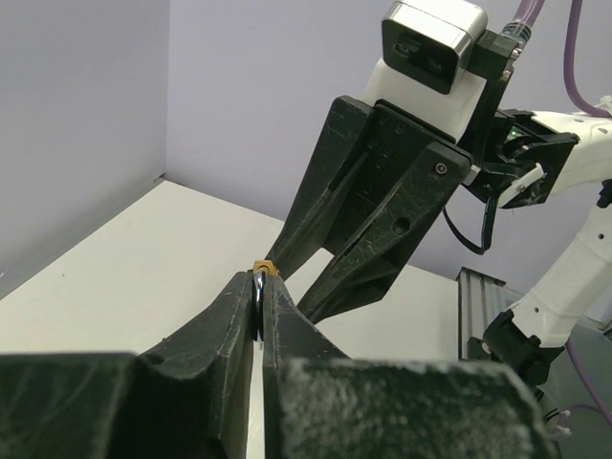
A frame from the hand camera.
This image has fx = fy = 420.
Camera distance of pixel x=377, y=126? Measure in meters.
0.236m or so.
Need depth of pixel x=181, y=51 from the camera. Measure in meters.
About 0.870m from the camera.
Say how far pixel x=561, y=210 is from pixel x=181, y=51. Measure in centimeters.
My estimate is 82.5cm.
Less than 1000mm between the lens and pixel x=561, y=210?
Yes.
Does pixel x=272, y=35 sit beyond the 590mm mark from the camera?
Yes.
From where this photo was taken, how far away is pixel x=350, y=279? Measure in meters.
Depth: 0.224m.
